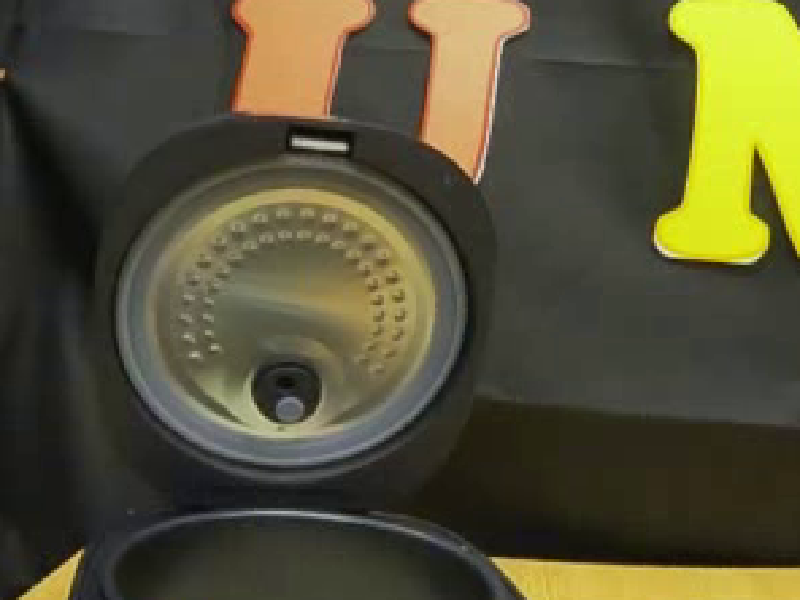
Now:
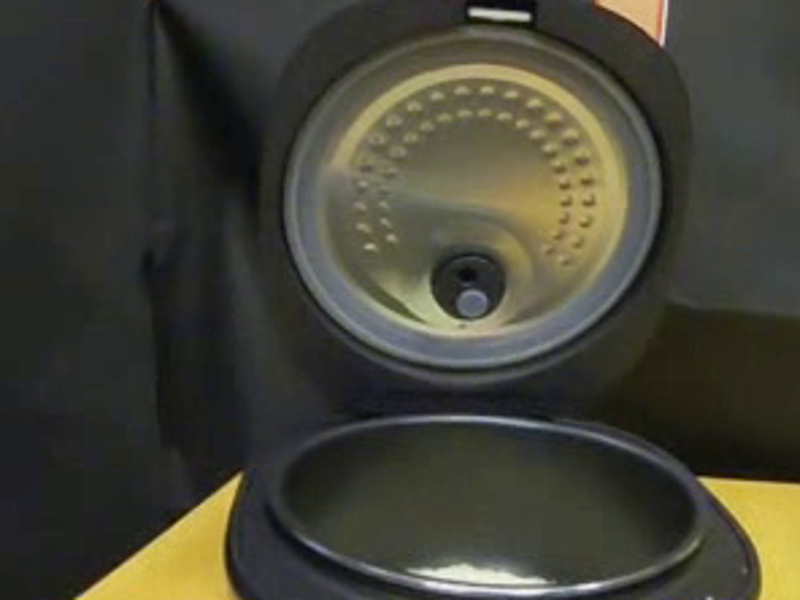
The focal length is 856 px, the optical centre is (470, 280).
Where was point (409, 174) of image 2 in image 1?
[232, 288]
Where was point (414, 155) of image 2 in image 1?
[238, 271]
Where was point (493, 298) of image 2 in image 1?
[309, 404]
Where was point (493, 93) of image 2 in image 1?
[312, 216]
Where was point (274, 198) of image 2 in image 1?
[107, 297]
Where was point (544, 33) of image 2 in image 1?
[361, 162]
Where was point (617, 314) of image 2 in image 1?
[425, 420]
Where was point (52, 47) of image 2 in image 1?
out of view
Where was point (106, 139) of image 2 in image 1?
out of view
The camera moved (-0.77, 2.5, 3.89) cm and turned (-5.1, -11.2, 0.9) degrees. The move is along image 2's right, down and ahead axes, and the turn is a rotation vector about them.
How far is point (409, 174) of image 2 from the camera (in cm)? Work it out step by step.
Same point in image 1: (232, 288)
Lens distortion: too large to triangulate
Estimated depth ~ 42.0 cm
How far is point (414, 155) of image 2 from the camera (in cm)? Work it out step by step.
Same point in image 1: (238, 271)
Lens distortion: too large to triangulate
Estimated depth ~ 41.5 cm
